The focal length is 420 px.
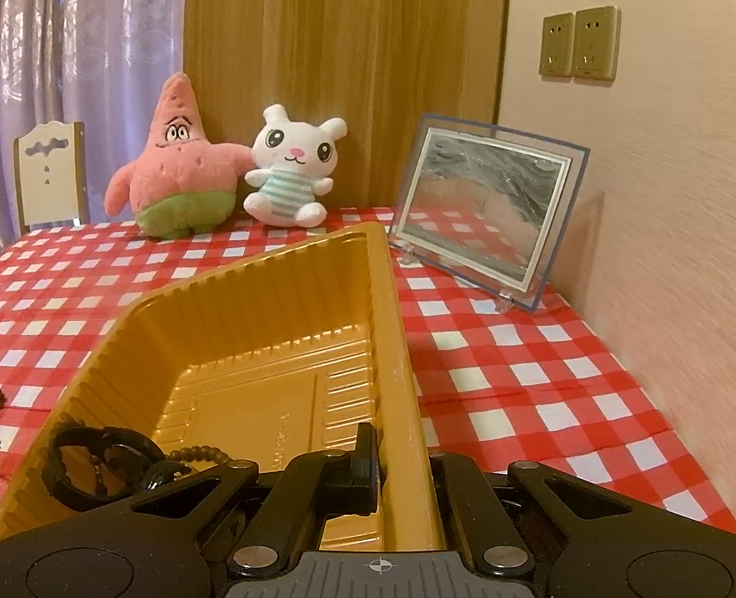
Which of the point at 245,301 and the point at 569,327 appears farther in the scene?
the point at 569,327

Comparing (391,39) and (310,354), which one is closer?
(310,354)

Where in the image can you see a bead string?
[102,468]

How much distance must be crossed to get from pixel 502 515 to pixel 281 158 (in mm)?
565

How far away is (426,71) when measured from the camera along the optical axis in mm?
595

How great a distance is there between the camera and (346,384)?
222mm

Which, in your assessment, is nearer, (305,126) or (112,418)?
(112,418)

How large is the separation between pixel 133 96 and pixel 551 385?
1.583 metres

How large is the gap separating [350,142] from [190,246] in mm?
291

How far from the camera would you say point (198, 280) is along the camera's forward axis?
0.881 feet

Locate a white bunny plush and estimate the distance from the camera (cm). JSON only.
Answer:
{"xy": [293, 166], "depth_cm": 56.3}

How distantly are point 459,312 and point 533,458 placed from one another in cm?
18.7

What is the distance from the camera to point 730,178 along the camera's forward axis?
0.212 meters

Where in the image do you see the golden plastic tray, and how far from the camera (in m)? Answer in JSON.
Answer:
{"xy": [267, 331], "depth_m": 0.278}

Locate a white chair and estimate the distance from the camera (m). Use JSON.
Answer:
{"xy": [51, 177], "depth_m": 1.241}

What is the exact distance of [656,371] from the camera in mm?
299

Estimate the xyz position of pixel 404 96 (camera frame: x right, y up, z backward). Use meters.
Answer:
(0.055, 0.319, -0.614)

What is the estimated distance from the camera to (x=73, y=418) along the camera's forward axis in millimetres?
176

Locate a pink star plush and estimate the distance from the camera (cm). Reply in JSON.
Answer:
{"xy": [176, 166], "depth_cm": 51.6}

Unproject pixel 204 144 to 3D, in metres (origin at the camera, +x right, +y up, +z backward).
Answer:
(-0.232, 0.223, -0.551)

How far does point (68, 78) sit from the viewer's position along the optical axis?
114.7 cm

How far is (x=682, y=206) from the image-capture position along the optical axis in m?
0.267
